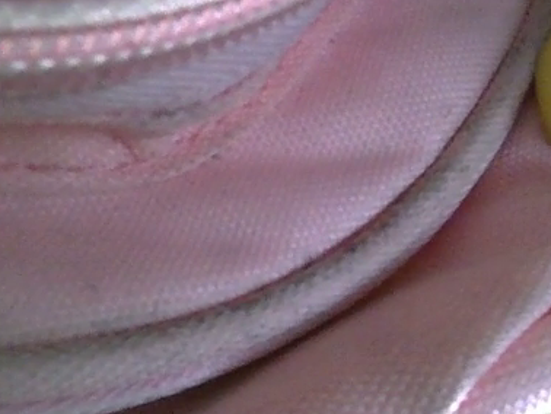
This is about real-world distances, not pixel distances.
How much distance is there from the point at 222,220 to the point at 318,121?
16 millimetres

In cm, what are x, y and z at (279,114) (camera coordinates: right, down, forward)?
(0.1, -1.1, 6.6)

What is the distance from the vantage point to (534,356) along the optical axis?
0.176ft

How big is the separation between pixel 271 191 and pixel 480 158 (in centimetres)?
2.6

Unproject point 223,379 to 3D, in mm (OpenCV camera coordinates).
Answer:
(-6, 19, 62)

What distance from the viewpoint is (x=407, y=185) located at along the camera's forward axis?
6.6 cm

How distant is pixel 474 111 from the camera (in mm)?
69

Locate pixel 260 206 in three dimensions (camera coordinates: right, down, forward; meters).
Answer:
(-0.002, 0.000, 0.062)

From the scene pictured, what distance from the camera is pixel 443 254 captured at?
0.215 ft

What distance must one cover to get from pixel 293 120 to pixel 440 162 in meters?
0.018

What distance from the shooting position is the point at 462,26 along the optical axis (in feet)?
0.228

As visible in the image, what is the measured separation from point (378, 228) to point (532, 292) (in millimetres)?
18

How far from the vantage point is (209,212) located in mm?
62

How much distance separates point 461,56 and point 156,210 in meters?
0.040

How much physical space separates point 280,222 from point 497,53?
1.39 inches

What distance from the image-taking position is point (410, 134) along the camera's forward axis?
6.6 centimetres

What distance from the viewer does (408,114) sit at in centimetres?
6.6

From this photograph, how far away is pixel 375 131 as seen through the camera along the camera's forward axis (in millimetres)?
65
